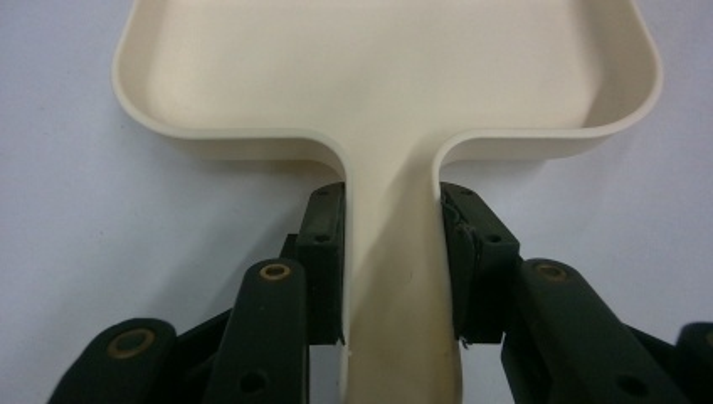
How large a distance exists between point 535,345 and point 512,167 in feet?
0.31

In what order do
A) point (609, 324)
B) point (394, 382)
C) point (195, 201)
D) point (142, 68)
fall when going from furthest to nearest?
point (195, 201), point (142, 68), point (394, 382), point (609, 324)

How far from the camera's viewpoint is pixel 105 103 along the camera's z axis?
14.0 centimetres

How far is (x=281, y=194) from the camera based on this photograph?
5.39 inches

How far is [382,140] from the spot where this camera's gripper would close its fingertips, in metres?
0.03

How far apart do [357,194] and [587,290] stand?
6.2 centimetres

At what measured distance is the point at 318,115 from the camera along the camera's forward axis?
121 millimetres

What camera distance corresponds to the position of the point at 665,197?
142mm

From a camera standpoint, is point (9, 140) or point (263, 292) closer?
point (263, 292)

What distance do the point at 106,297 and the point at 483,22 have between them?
16.8 cm

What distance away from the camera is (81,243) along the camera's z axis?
0.424 ft

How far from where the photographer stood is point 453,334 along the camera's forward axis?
3.23 inches

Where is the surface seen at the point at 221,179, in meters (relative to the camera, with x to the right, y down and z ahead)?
(-0.051, -0.009, 0.137)

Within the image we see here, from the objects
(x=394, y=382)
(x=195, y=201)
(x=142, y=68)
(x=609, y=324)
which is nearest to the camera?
(x=609, y=324)

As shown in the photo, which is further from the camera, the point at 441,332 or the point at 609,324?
the point at 441,332

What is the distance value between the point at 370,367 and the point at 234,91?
0.10 metres

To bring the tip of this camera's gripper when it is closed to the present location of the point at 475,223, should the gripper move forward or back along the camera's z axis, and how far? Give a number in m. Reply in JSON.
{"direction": "back", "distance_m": 0.036}

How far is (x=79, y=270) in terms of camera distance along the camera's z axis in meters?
0.13

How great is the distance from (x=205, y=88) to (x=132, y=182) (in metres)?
0.05

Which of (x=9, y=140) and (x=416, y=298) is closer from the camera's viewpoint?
(x=416, y=298)

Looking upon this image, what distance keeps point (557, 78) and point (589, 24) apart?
0.03m

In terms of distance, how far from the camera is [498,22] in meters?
0.14

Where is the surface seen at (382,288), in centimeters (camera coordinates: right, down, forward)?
(0.7, 2.2, 9.5)

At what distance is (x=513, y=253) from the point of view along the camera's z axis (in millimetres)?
70

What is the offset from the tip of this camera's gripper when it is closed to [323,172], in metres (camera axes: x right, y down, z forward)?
(-0.022, -0.018, 0.019)

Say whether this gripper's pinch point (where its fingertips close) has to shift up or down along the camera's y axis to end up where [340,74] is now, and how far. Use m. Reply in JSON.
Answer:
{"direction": "up", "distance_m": 0.052}

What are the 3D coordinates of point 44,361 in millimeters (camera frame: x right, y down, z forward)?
(-105, 53, 122)
